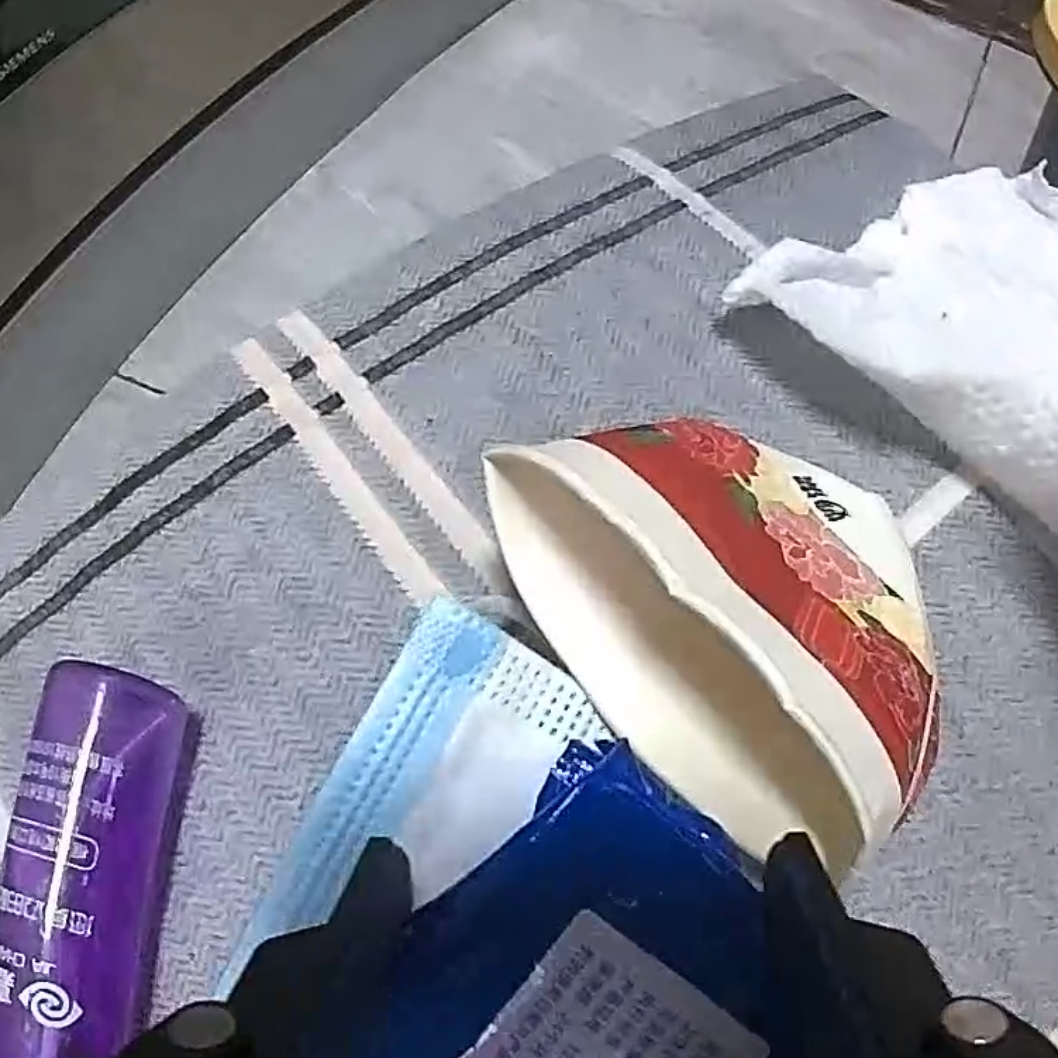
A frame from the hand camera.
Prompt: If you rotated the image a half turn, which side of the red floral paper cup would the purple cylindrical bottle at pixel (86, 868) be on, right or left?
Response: Right

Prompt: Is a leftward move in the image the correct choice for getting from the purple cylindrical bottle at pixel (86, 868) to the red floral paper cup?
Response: No

